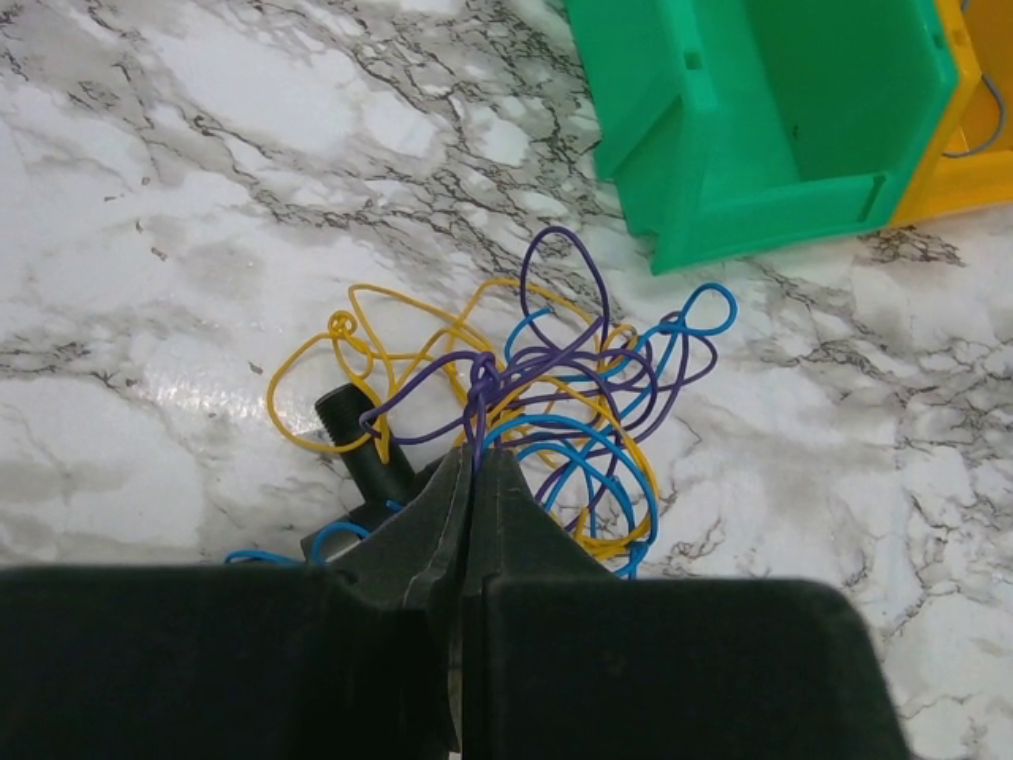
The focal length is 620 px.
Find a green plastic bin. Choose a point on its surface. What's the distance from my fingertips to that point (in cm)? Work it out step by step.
Where the fingertips would meet: pixel (484, 465), depth ≈ 14.9 cm
Green plastic bin: pixel (768, 122), depth ≈ 30.4 cm
Ahead = object depth - fingertip depth = 30.4 - 14.9 = 15.5 cm
Right of the fingertips ≈ 13.4 cm
Down from the fingertips ≈ -15.0 cm
Straight-line distance = sqrt(ahead^2 + right^2 + down^2) = sqrt(15.5^2 + 13.4^2 + (-15.0)^2) = 25.4 cm
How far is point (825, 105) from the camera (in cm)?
28.0
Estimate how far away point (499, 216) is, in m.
0.261
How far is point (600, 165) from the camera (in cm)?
26.9
